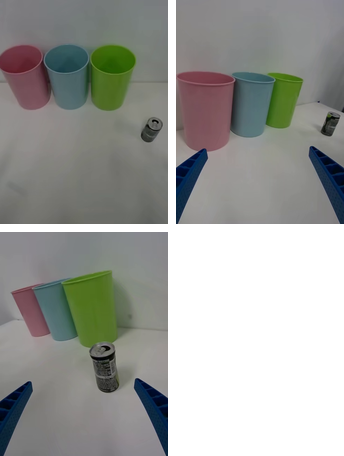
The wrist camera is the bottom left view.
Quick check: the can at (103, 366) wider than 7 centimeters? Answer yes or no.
no
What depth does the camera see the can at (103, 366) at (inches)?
10.5 inches
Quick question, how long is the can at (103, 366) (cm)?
11.2 centimeters
